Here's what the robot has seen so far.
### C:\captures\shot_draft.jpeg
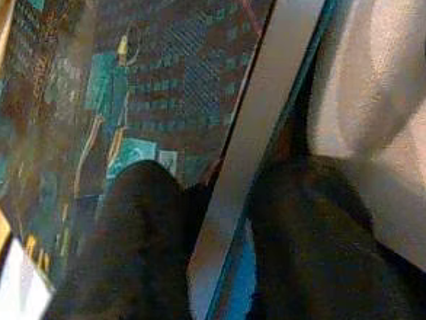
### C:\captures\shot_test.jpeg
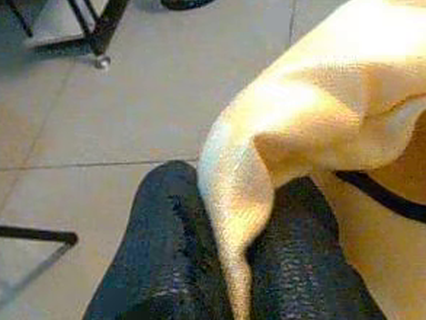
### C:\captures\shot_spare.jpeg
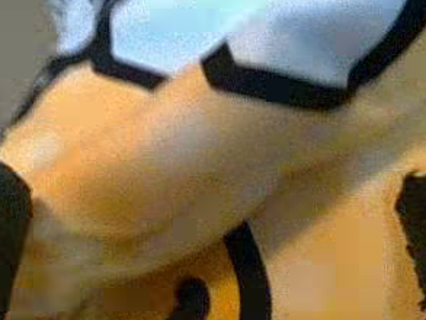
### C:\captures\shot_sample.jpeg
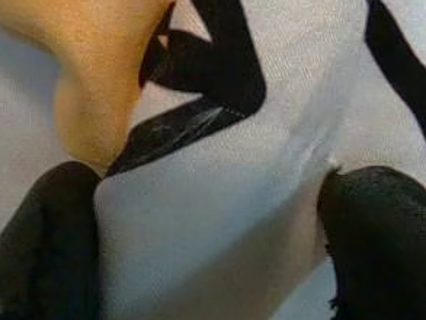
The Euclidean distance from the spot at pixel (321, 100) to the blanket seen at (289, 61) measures 1.0 cm.
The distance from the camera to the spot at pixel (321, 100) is 8.8 cm.
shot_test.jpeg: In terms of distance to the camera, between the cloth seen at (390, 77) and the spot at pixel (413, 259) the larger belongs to the spot at pixel (413, 259).
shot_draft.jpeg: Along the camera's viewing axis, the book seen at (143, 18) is 12.4 cm out.
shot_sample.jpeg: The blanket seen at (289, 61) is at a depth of 8.1 cm.
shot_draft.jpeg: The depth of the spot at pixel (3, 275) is 18.8 cm.
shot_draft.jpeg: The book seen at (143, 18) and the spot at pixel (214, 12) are 3.0 cm apart.
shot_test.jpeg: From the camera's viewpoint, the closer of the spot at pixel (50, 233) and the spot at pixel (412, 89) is the spot at pixel (412, 89).
